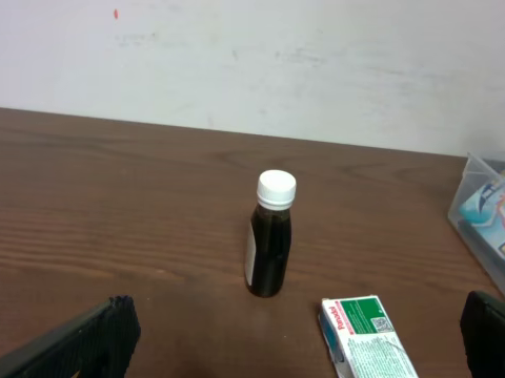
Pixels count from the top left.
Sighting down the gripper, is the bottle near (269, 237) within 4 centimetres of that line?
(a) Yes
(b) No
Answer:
b
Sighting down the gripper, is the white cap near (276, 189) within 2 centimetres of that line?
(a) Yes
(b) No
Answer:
b
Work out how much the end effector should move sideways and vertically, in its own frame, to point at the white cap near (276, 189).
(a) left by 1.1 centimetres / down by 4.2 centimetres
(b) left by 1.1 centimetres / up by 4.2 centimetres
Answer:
a
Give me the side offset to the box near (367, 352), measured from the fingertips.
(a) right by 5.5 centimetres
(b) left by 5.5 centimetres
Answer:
a
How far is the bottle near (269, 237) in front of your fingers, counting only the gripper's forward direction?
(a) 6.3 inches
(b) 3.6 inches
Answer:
a
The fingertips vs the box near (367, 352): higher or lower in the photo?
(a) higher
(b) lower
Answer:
a
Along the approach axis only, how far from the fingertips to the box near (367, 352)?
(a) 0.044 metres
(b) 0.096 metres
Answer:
b
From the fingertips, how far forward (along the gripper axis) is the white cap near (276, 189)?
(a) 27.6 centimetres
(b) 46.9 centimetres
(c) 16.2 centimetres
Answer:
c
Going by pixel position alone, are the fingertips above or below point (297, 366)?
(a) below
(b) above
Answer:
b
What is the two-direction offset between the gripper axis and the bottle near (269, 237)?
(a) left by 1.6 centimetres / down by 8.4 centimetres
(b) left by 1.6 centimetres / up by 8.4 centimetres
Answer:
a
